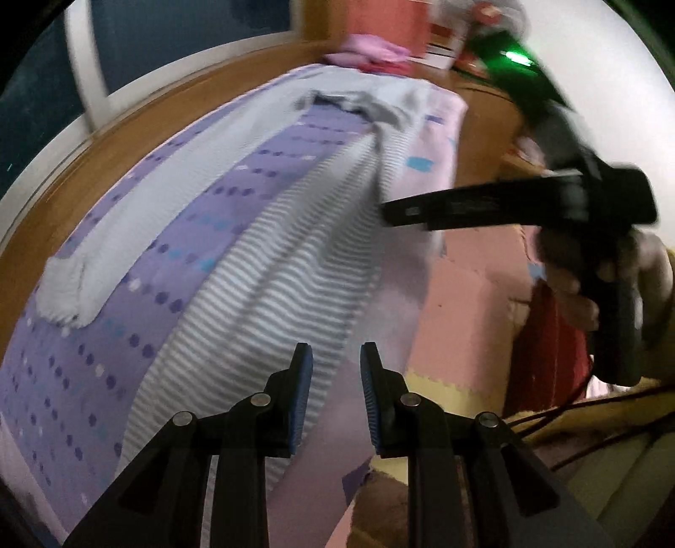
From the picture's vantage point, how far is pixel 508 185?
0.298 feet

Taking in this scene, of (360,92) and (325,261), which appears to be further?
(360,92)

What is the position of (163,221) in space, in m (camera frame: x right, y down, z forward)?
(-0.171, -0.062, 0.208)

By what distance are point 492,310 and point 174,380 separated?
48.31 inches

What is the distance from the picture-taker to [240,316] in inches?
6.48

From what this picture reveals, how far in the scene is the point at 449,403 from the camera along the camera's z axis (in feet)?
2.77

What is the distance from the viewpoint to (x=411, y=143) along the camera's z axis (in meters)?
0.28

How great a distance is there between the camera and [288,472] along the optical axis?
0.12m

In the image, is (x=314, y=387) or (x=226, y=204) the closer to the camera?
(x=314, y=387)

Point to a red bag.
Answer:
(557, 346)

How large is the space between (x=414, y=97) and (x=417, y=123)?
0.12 meters

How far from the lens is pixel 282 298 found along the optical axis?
0.567 feet

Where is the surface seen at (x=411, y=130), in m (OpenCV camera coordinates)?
(0.103, -0.213, 0.302)

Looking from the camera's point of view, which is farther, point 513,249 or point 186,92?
point 513,249

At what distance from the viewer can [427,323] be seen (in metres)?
1.01

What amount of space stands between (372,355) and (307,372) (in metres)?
0.03

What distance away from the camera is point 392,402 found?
0.08m

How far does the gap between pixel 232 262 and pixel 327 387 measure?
112 mm
